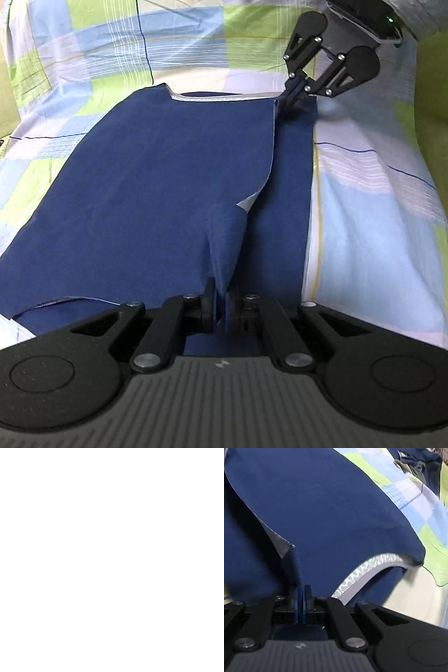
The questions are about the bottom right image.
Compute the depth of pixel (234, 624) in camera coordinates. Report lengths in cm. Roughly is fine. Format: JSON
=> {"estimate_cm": 7}
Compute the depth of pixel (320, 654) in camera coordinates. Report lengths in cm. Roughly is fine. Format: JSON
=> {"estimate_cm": 6}
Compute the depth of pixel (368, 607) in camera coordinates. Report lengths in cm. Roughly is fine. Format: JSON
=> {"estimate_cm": 9}
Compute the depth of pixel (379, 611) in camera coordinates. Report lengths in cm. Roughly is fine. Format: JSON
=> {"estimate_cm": 9}
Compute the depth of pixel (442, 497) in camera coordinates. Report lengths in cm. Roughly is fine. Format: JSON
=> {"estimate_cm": 107}
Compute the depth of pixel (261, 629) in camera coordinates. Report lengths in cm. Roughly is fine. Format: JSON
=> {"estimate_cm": 6}
